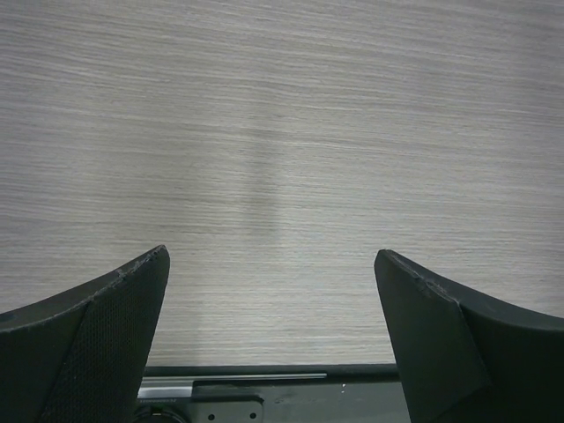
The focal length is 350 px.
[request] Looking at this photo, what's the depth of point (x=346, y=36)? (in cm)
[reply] 34.0 cm
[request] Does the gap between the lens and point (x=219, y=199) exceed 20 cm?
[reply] Yes
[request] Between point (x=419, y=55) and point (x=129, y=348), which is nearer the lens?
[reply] Point (x=129, y=348)
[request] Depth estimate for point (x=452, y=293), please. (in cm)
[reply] 9.4 cm
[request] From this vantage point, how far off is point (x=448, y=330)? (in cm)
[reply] 8.9 cm
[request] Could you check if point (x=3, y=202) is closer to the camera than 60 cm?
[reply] Yes
